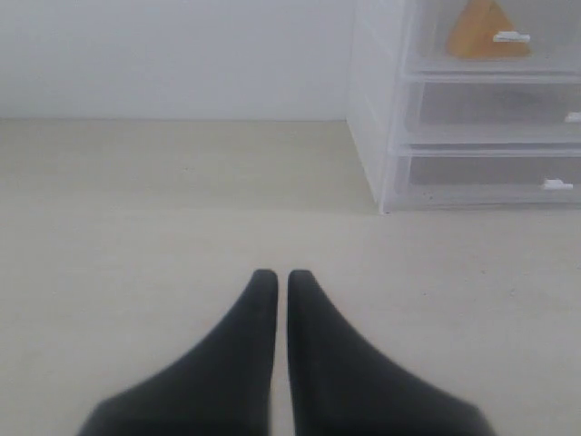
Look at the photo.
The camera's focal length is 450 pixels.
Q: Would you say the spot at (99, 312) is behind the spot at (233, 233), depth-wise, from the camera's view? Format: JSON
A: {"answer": false}
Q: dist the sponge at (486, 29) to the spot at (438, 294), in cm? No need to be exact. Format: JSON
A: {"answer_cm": 23}
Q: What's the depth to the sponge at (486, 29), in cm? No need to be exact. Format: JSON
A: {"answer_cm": 39}
